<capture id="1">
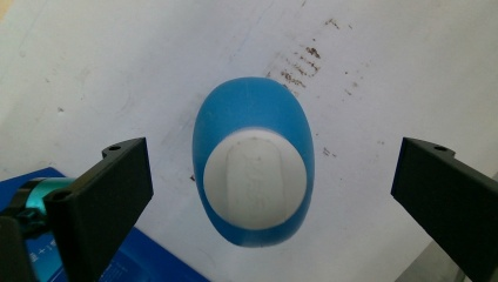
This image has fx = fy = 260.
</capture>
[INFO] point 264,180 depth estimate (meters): 0.09
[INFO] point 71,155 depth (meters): 0.27
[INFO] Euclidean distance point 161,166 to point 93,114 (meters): 0.09
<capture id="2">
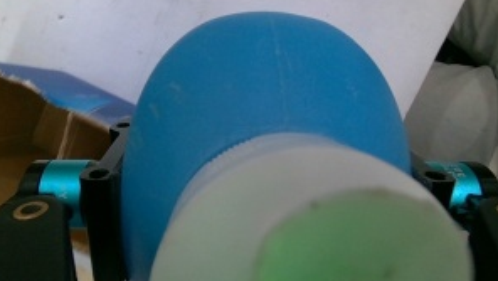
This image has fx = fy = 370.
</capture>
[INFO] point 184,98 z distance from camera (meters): 0.09
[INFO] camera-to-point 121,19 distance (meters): 0.41
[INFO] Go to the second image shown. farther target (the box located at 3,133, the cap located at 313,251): box
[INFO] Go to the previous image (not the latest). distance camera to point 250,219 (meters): 0.09
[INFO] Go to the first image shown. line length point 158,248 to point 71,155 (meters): 0.14
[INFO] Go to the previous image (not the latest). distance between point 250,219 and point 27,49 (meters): 0.31
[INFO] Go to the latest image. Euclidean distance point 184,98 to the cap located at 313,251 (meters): 0.05
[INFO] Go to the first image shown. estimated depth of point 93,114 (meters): 0.27
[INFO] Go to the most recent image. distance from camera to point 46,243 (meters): 0.07
